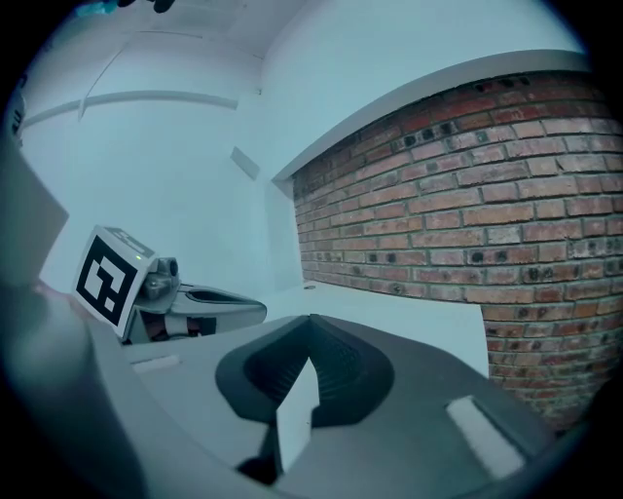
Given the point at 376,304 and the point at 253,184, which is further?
the point at 253,184

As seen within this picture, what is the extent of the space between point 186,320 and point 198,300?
0.028 m

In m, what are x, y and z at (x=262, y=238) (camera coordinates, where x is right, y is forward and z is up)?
(-0.304, 0.874, 0.055)

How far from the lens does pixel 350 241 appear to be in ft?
2.129

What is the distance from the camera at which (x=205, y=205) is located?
29.16 inches

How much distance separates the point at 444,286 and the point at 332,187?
2.034 feet

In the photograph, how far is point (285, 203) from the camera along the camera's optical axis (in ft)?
3.021

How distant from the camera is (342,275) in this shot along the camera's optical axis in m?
0.708

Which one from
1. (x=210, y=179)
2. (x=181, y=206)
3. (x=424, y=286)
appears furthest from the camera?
(x=210, y=179)

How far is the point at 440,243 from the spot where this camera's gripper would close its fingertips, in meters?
0.500

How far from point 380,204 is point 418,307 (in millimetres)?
390

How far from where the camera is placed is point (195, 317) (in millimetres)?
99

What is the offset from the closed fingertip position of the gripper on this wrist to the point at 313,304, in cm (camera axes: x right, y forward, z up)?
(1.5, 45.6, -17.5)

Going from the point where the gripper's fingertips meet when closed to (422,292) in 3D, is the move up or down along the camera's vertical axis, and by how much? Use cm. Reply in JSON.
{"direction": "down", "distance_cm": 10.6}

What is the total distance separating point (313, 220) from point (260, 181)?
0.430m

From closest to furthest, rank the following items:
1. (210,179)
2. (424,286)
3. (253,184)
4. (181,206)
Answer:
(424,286)
(181,206)
(210,179)
(253,184)

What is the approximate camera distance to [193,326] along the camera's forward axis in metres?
0.100

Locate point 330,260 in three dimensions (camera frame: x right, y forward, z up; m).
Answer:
(0.097, 0.756, -0.069)

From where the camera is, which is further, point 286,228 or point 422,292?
point 286,228

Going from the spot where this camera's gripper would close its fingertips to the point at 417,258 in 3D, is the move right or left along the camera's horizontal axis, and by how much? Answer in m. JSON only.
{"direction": "right", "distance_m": 0.367}

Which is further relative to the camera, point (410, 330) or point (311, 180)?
point (311, 180)

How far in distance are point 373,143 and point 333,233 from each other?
0.439 metres

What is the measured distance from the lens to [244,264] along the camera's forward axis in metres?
0.861

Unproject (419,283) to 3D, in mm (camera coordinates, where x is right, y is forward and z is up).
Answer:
(374, 440, -125)

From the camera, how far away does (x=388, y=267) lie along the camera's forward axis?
52.4 cm

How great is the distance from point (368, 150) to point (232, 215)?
2.659 ft

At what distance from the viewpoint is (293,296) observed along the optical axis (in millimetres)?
674
